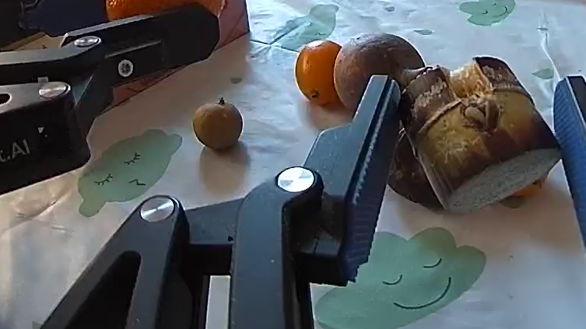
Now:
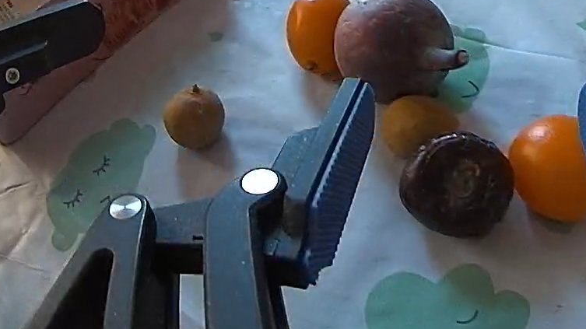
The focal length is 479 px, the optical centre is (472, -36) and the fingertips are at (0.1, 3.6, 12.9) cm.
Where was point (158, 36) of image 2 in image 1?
[185, 79]
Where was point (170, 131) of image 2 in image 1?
[197, 132]
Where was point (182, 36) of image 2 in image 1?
[207, 78]
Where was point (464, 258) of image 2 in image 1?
[433, 223]
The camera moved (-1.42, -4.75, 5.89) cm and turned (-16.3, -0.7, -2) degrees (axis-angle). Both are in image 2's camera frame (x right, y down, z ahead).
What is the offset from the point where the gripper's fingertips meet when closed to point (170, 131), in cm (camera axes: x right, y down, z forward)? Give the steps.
In image 1: (197, 132)
Lens distortion: significant, but it mostly cancels in the depth
With the camera's turn undone = (197, 132) rotated by (16.3, 0.7, 2) degrees = (216, -20)
Disparity in y = -20 - 131 = -151 px
Pixels from centre = -20 - (-36) = 16 px
Depth = (focal length × move down - pixels from centre × move ahead) / disparity = (479 × (-4.75) - 16 × 5.89) / (-151) = (-2275.25 - 94.24) / (-151) = -2369.49 / (-151) = 15.7 cm
Right of the camera ≈ -12.3 cm
Down from the camera ≈ 6.8 cm
Offset = (right, down, depth) - fingertips = (-12.3, 6.8, 15.7) - (0.1, 3.6, 12.9) = (-12.4, 3.2, 2.8) cm
If I closed now, would that point be between the fingertips? no
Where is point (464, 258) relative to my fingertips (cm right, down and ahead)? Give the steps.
In image 1: (433, 223)
Lens distortion: significant, but it mostly cancels in the depth
With the camera's turn undone = (433, 223) rotated by (16.3, 0.7, 2) degrees = (437, 65)
Disparity in y = 65 - 258 = -193 px
Pixels from centre = 65 - (-36) = 101 px
Depth = (focal length × move down - pixels from centre × move ahead) / disparity = (479 × (-4.75) - 101 × 5.89) / (-193) = (-2275.25 - 594.89) / (-193) = -2870.14 / (-193) = 14.9 cm
Right of the camera ≈ -0.3 cm
Down from the camera ≈ 10.6 cm
Offset = (right, down, depth) - fingertips = (-0.3, 10.6, 14.9) - (0.1, 3.6, 12.9) = (-0.4, 7.0, 2.0) cm
If I closed now, would that point be between the fingertips? no
